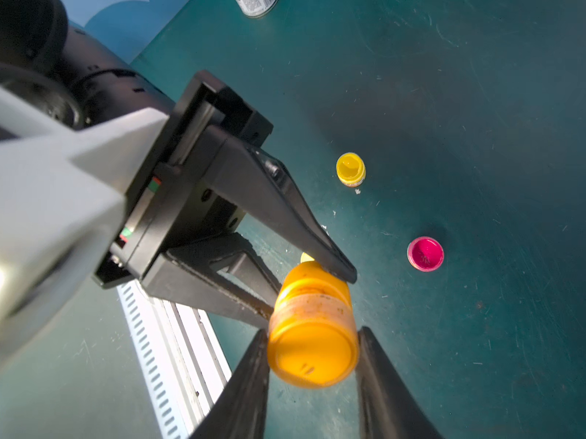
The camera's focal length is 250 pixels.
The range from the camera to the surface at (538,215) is 235 millimeters.
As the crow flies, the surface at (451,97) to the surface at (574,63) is 121 millimeters.
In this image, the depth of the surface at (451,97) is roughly 278 millimeters.
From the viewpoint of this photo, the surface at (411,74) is 299 millimeters away.
